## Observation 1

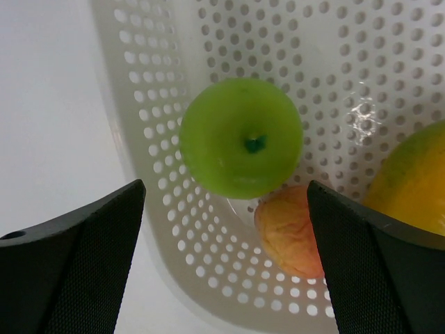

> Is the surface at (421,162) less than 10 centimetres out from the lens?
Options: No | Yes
No
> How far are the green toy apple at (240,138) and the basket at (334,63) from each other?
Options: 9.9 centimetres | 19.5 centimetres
9.9 centimetres
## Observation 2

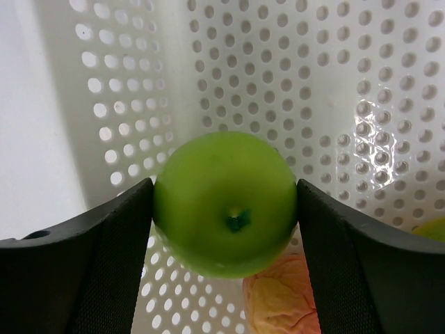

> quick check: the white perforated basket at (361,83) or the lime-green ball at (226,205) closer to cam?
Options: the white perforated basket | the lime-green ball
the lime-green ball
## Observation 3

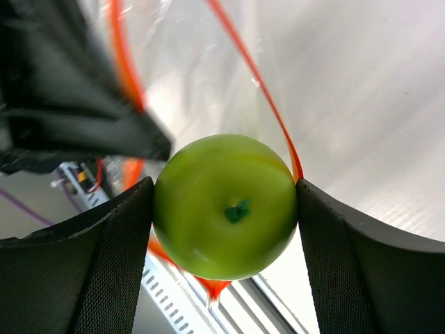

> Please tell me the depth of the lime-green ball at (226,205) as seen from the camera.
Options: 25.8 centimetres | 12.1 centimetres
12.1 centimetres
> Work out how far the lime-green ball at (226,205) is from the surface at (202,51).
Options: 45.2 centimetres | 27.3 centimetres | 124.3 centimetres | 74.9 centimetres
27.3 centimetres
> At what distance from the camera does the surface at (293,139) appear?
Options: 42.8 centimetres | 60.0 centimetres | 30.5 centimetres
30.5 centimetres
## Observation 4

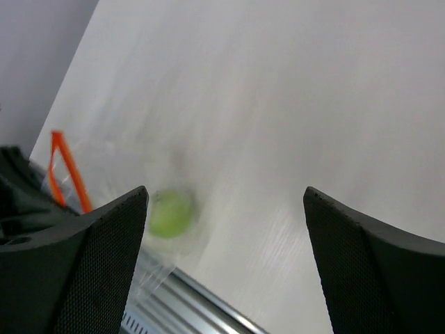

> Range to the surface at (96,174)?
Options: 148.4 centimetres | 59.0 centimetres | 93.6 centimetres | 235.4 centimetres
59.0 centimetres
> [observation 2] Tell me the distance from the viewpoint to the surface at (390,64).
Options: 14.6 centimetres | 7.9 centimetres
14.6 centimetres
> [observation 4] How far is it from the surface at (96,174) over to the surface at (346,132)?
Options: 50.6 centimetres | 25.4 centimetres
50.6 centimetres
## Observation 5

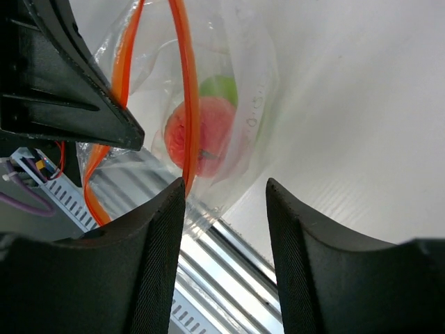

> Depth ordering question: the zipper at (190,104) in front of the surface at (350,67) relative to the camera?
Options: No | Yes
Yes
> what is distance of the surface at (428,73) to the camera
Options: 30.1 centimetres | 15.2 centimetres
30.1 centimetres
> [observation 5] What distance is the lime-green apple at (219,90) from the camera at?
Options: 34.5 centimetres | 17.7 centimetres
34.5 centimetres
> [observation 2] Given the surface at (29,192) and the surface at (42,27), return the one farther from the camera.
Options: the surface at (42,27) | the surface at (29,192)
the surface at (29,192)
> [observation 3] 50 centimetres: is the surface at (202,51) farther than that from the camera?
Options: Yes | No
No
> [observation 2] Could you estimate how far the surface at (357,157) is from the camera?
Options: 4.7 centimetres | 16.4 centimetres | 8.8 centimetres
16.4 centimetres
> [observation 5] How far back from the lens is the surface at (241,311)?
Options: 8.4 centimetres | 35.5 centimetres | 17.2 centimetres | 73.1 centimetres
35.5 centimetres
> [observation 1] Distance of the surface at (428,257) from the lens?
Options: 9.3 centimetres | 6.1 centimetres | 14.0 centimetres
6.1 centimetres
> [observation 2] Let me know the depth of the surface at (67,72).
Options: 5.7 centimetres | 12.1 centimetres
12.1 centimetres
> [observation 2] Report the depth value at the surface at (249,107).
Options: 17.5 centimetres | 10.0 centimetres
17.5 centimetres
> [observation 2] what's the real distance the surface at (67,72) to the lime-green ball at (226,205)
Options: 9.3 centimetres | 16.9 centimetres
9.3 centimetres
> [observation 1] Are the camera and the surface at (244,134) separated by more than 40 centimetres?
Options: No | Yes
No
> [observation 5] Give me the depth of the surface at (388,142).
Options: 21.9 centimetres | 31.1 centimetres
31.1 centimetres
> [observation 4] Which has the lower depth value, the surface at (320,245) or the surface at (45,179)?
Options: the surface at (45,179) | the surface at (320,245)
the surface at (320,245)
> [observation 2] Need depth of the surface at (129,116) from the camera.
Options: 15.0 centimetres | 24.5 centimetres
15.0 centimetres
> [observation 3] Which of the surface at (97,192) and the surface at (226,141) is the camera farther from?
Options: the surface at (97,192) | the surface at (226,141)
the surface at (97,192)
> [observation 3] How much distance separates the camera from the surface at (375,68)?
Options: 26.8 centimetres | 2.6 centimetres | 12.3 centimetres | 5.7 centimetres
26.8 centimetres
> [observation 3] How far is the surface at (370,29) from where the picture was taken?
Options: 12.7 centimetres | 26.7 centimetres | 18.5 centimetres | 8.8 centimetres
26.7 centimetres
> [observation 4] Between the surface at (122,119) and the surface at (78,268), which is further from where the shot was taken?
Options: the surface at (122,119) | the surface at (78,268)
the surface at (122,119)
